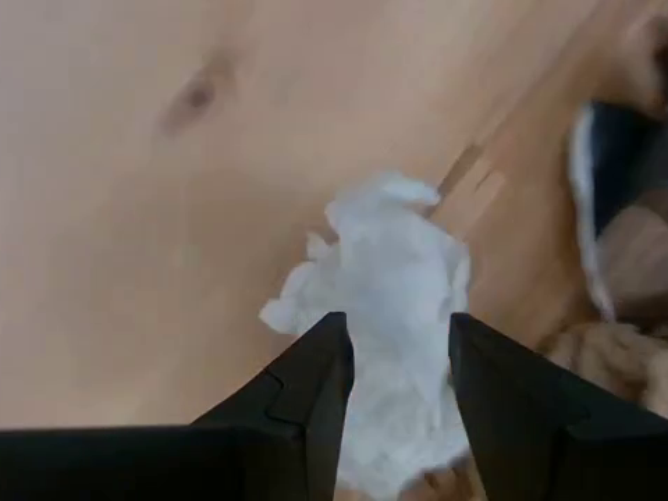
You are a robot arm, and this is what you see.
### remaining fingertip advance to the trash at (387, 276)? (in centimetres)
2.3 centimetres

